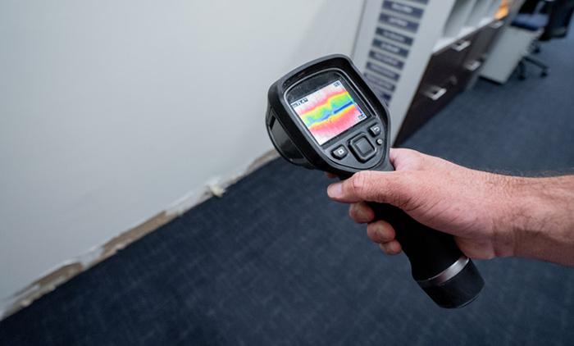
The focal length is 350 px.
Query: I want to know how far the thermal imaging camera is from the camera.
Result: 286mm.
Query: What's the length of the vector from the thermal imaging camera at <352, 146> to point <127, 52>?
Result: 236mm.
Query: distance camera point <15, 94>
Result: 301mm.
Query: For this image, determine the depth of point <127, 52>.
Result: 344mm.
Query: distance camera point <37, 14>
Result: 280mm.
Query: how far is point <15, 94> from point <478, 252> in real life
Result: 408mm.
